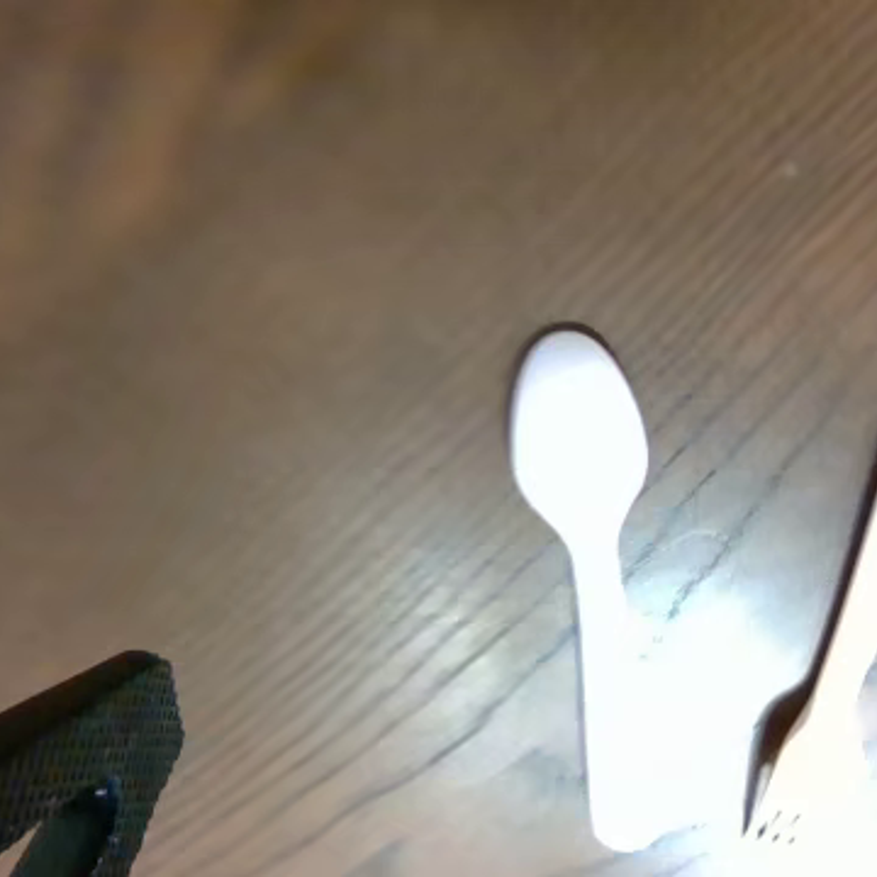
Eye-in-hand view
The white spoon located at (576, 425) sideways from the fingers: how far?
Answer:
0.011 m right.
How much more must the gripper move forward for its fingers to be level with the white spoon located at (576, 425)?
Options: 0.175 m | 0.113 m | 0.271 m | 0.419 m
Answer:
0.113 m
